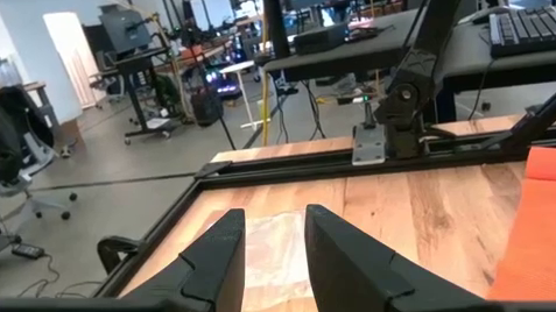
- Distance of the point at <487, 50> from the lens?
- The point at <487, 50> sits 914 mm from the camera.
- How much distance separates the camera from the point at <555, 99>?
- The depth of the point at <555, 99> is 533 mm.
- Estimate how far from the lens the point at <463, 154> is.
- In this image, the depth of the point at <463, 154> is roughly 583 mm.
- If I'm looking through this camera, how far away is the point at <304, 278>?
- Relative to the camera, the point at <304, 278> sits at a depth of 434 mm.
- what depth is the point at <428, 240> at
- Relative to the camera, the point at <428, 240> sits at a depth of 451 mm.
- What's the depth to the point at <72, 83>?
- In this image, the depth of the point at <72, 83> is roughly 4885 mm.
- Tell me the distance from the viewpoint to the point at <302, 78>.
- The point at <302, 78> has a depth from the camera of 1039 mm.
